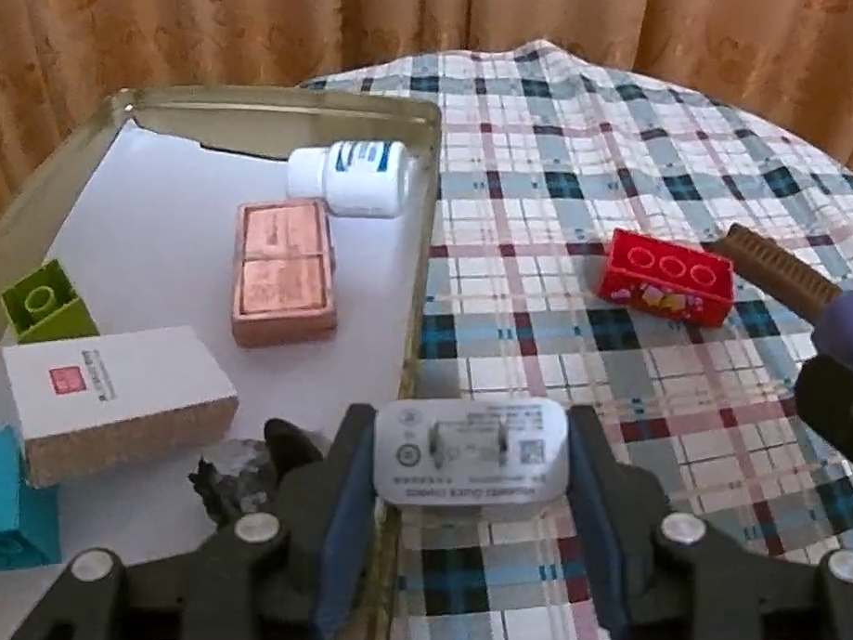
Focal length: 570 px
Question: Would swinging the camera left bring the red toy brick @ column 659, row 277 closer to the middle of the image?
Answer: No

Question: Does dragging the red toy brick @ column 659, row 277 rightward take it away from the middle of the image?
Answer: Yes

